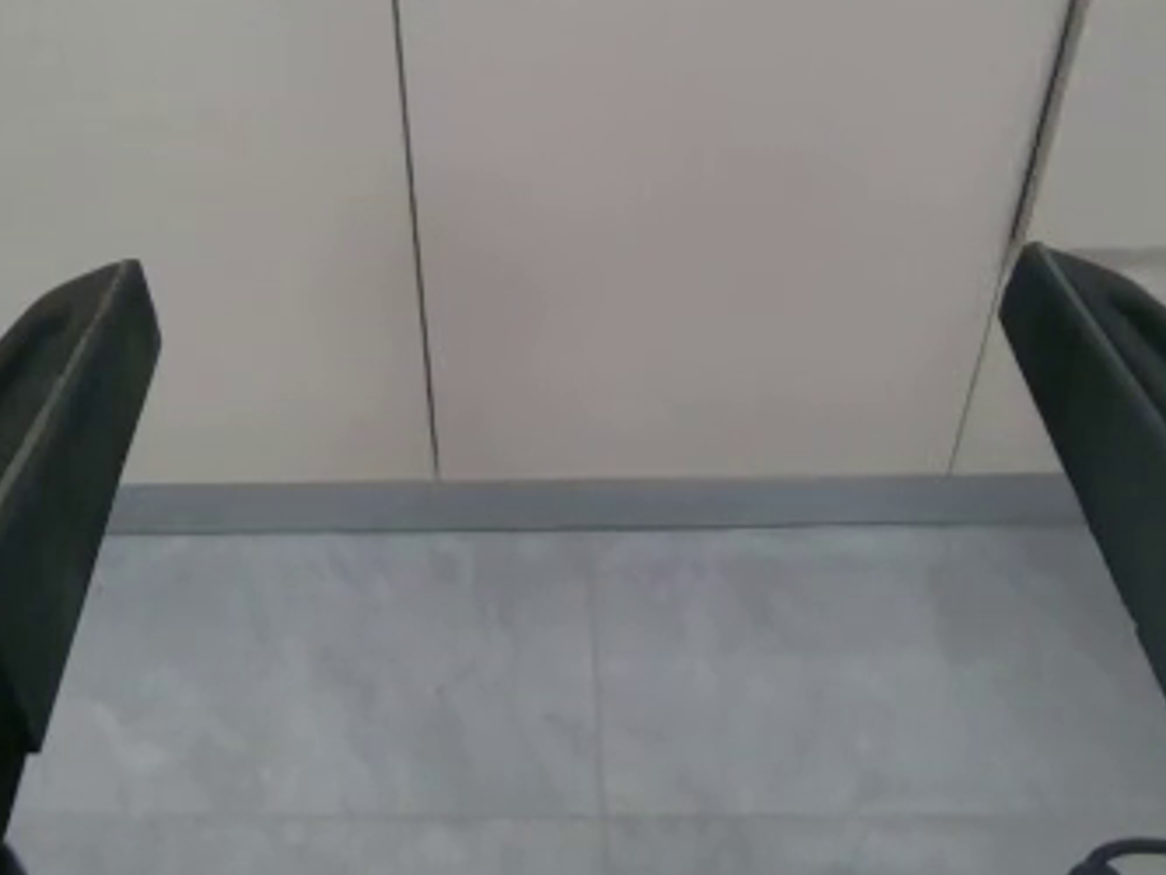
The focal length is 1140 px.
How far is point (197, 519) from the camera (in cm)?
104.6
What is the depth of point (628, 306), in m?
0.852
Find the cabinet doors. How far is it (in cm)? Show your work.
Position in the image: (716, 85)
Edge pixels: (407, 87), (1041, 87)
Apparent size = 1041 - 407 = 634 px
Real size ≈ 41.7 cm
Depth = focal length * real size / apparent size = 1140 * 41.7 / 634 = 75.0 cm
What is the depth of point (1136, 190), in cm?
79.6
